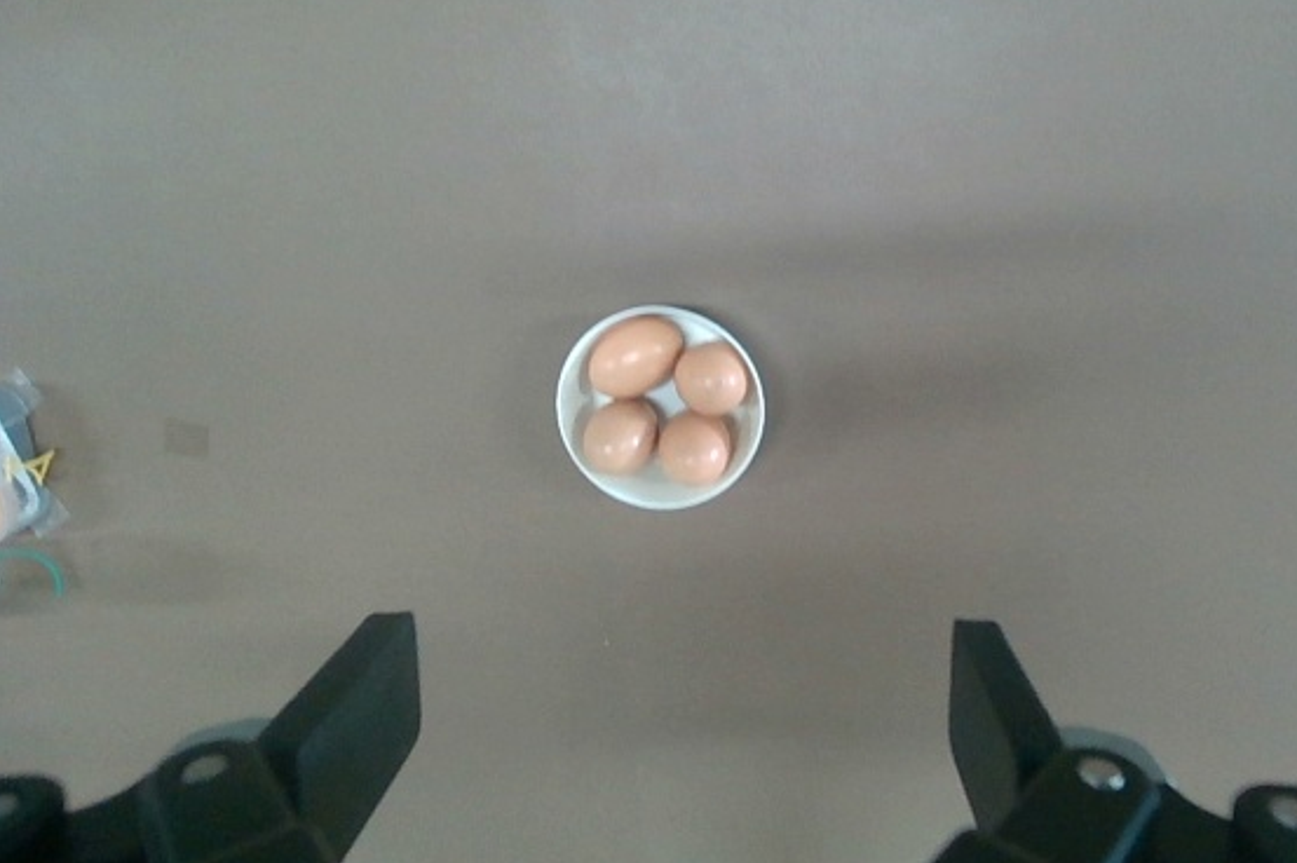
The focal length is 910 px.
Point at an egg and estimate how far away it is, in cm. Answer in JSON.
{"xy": [636, 352], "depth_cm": 51.7}
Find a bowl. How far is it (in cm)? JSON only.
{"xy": [650, 491], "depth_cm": 53.0}
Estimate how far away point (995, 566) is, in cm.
57.1
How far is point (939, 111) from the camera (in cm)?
52.2
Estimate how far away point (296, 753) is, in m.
0.112
